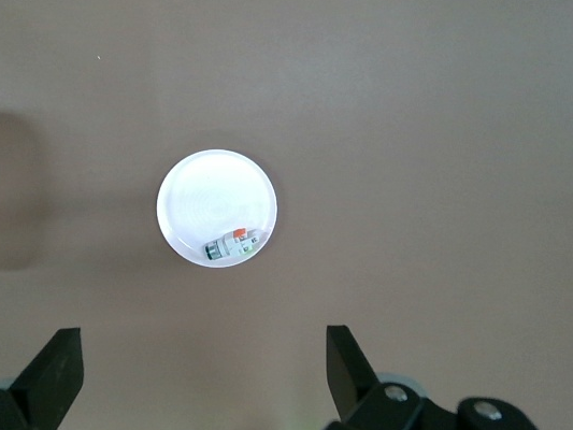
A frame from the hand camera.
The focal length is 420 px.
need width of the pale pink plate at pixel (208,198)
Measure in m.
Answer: Around 0.186 meters across.
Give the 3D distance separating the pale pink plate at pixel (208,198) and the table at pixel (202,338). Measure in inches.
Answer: Close to 9.3 inches.
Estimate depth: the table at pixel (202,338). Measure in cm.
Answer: The camera is 68.9 centimeters from the table at pixel (202,338).
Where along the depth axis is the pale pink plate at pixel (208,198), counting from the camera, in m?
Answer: I'd estimate 0.654 meters.
